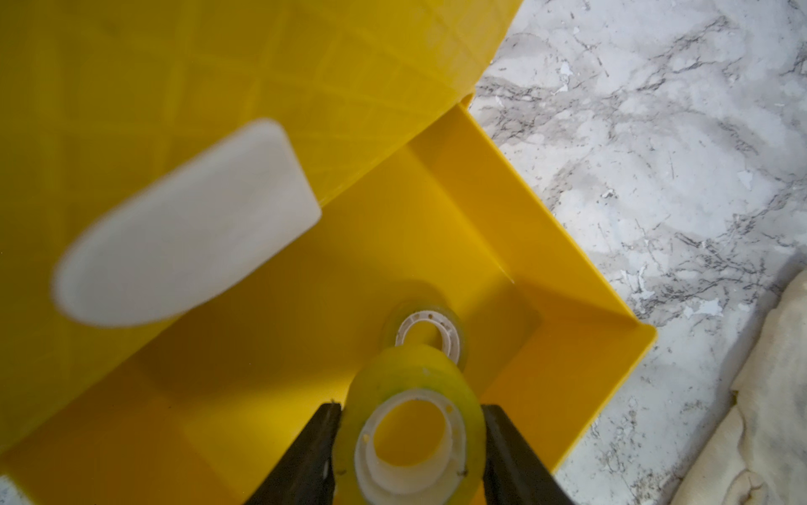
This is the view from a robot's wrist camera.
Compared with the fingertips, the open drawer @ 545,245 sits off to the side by 0.07 meters right.
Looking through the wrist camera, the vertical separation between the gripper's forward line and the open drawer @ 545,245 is 0.03 meters up.
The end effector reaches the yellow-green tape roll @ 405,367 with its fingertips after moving 0.00 meters left, 0.03 meters up and 0.01 meters back.
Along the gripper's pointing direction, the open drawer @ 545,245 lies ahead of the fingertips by 0.06 meters.
